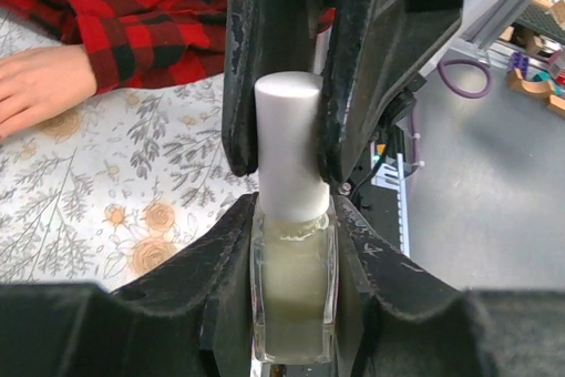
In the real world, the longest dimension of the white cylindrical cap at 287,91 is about 1.3 inches.
